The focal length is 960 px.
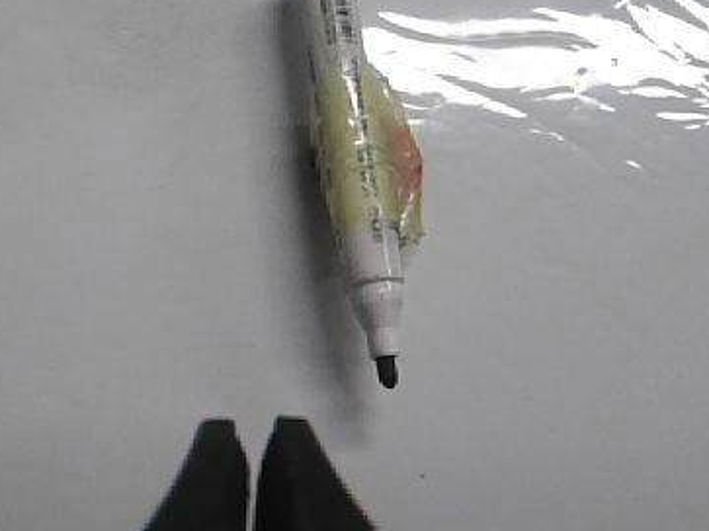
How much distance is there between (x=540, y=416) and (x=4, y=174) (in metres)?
0.157

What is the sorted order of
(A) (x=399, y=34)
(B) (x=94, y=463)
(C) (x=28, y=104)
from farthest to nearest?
(A) (x=399, y=34), (C) (x=28, y=104), (B) (x=94, y=463)

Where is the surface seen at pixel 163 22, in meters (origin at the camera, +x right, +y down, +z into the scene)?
(-0.056, -0.072, 0.276)

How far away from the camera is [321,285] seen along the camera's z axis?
0.856ft

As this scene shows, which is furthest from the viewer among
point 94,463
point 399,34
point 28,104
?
point 399,34

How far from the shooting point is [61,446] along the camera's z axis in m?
0.240

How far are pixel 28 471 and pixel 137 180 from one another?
0.082 meters

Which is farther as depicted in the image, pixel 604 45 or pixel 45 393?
pixel 604 45

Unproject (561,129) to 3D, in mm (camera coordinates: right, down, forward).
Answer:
(59, -39, 281)

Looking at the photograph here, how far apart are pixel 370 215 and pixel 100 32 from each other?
101 mm

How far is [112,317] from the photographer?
0.822 ft

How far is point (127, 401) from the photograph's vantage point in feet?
0.805

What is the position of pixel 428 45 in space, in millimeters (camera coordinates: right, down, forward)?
(22, -65, 284)

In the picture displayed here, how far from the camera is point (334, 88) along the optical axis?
0.249 m

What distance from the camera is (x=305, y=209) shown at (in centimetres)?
26.6

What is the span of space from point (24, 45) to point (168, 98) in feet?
0.148

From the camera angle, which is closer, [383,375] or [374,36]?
[383,375]

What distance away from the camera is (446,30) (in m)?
0.286

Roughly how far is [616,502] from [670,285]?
0.060 m

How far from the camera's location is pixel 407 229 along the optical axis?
0.839 feet

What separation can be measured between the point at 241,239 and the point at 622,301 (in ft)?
0.340

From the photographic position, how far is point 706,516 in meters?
0.257

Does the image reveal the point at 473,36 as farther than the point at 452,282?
Yes
